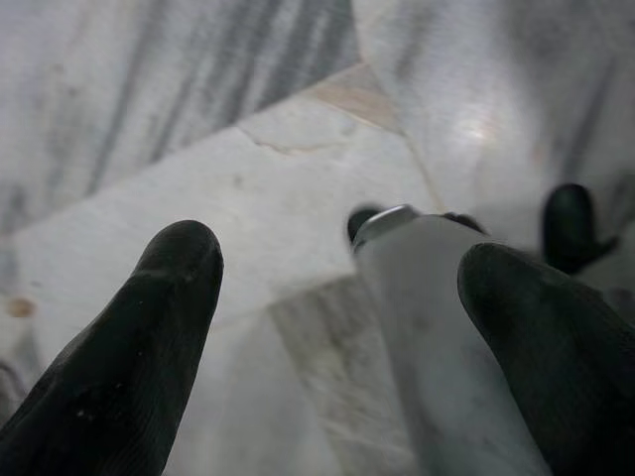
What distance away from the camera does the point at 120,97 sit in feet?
2.16

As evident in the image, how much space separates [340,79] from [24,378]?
75.0 cm

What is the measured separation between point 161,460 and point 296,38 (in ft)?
2.11

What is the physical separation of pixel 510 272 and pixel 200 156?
61.8cm

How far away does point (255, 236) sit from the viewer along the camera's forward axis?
0.64 meters

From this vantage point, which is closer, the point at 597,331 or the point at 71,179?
the point at 597,331

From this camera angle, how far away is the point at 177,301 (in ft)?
0.23

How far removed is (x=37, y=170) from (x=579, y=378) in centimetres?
82.8

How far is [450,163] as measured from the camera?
596mm

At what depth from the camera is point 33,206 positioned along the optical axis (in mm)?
693

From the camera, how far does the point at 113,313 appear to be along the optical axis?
0.07 m

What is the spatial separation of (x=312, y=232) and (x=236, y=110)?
0.739 ft

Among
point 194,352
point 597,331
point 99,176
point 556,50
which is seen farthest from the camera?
point 99,176

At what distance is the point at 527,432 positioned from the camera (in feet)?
0.26

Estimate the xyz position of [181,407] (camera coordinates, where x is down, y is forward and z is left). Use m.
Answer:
(0.033, 0.078, 0.027)

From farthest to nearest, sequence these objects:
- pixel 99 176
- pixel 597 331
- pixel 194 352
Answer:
pixel 99 176
pixel 194 352
pixel 597 331

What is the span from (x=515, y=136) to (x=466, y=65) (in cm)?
12.5

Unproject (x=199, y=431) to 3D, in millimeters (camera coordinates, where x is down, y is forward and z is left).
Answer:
(320, 670, 199)

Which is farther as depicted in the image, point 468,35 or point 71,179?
point 71,179

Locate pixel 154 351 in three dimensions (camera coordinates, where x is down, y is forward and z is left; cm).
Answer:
(1.7, 6.3, 2.6)

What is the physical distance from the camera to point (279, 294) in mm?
636

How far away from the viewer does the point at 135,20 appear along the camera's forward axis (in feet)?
2.12

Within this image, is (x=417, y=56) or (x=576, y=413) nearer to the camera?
(x=576, y=413)
